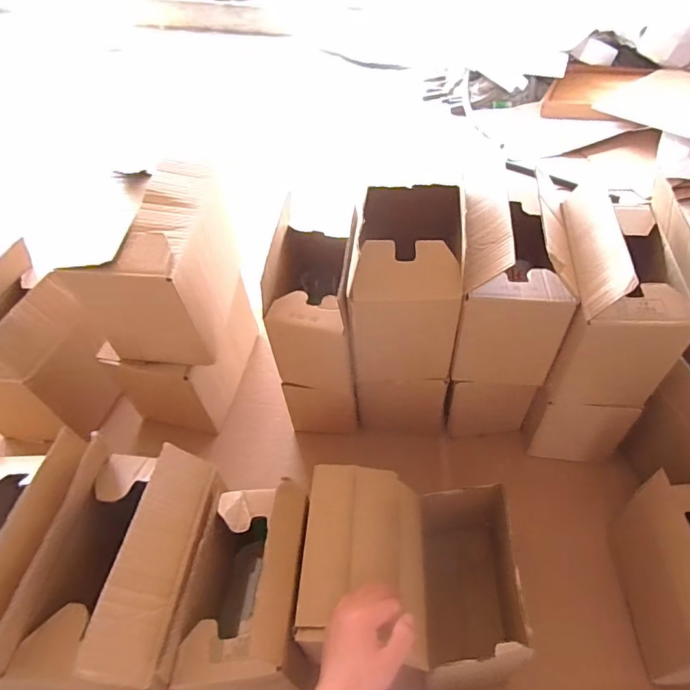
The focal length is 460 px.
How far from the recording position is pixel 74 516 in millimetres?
508

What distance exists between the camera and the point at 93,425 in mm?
767

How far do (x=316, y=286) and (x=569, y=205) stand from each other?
38.3 centimetres

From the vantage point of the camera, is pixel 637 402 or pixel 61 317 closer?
pixel 637 402

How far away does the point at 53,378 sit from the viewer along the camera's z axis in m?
0.707

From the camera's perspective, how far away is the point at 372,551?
1.591 feet

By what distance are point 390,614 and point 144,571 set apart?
24.0 centimetres

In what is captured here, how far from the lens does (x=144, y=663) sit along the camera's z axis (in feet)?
1.360

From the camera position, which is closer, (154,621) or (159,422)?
(154,621)

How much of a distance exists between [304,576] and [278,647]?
0.075 meters

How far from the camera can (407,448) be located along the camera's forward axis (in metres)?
0.763

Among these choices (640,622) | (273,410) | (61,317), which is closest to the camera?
(640,622)

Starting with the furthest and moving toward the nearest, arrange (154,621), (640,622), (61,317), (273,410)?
(273,410), (61,317), (640,622), (154,621)

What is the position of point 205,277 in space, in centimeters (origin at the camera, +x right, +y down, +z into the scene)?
(-18.0, -8.5, 66.2)

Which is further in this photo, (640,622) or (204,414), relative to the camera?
(204,414)

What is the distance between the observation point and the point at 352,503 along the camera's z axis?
0.533 m

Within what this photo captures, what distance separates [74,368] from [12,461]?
180 mm

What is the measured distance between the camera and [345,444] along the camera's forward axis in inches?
30.47

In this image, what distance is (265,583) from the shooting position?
445 mm

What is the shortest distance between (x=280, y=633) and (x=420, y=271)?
407 millimetres

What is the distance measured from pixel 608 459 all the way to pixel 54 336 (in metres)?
0.849

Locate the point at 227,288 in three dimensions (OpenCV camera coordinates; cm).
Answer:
(-17.1, -8.1, 75.1)

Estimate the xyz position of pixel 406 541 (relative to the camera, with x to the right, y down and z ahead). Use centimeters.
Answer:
(6.9, 21.6, 47.5)
